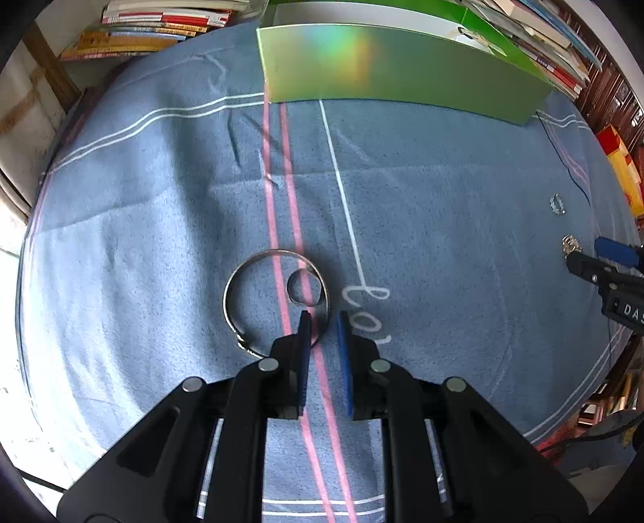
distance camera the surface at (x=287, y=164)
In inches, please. ~6.2 inches
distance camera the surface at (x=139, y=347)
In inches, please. ~4.8 inches
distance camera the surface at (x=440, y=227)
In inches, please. ~5.8 inches
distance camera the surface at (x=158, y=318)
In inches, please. ~5.0 inches
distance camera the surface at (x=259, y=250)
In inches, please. ~5.5 inches
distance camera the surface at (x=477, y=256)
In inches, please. ~5.6 inches
